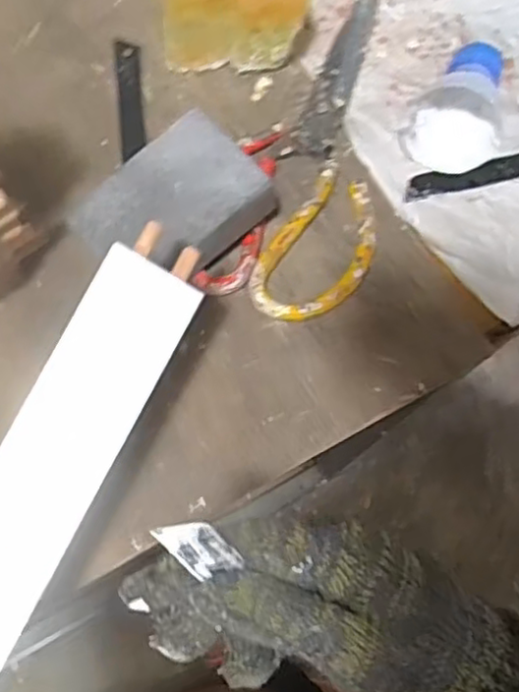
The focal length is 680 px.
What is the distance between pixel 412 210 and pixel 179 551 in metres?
0.293

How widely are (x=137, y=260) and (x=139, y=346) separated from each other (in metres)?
0.037

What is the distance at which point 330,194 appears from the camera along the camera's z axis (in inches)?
17.21

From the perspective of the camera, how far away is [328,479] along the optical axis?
47.98 inches

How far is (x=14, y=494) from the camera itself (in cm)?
27.6

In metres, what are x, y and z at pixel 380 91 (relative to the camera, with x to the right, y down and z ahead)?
(0.073, -0.155, 0.480)

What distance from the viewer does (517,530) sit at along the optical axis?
122.1 centimetres

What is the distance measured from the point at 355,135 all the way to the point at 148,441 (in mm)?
236

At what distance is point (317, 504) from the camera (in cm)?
121.8

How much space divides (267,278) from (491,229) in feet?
0.475

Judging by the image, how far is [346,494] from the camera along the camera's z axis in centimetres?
122.2

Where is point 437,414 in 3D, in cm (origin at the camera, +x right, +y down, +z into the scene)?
(31.1, 13.6, 126.6)

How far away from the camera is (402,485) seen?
122.1 centimetres

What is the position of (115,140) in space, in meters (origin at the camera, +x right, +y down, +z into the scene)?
(-0.093, -0.123, 0.441)

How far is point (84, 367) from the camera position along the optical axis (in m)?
0.293

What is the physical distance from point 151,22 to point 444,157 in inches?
8.01

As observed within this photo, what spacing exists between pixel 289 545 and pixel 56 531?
0.344ft

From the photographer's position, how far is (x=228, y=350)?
0.399 meters
